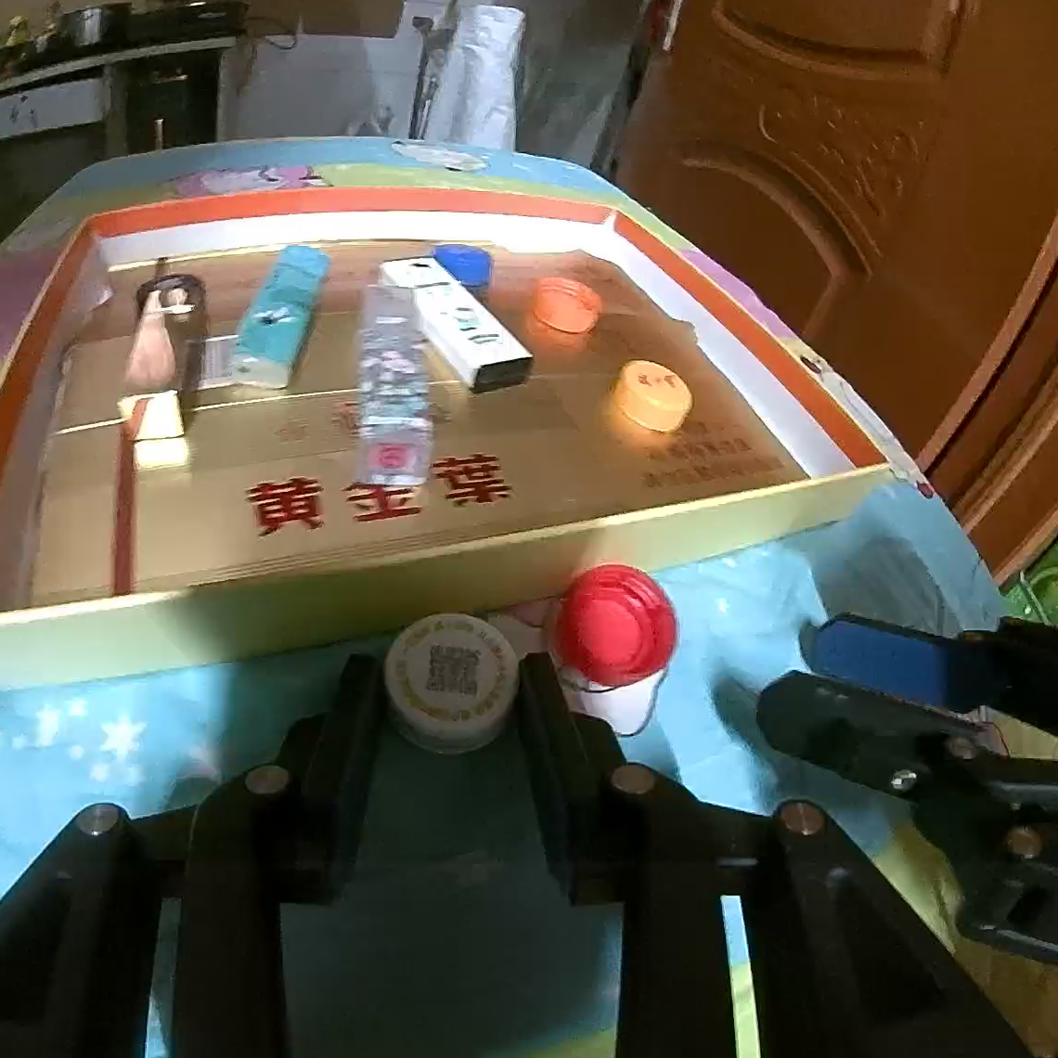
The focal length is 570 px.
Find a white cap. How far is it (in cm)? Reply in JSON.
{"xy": [450, 668], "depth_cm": 11.8}
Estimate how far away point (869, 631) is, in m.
0.123
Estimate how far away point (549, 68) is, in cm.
130.3
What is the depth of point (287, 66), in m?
1.367
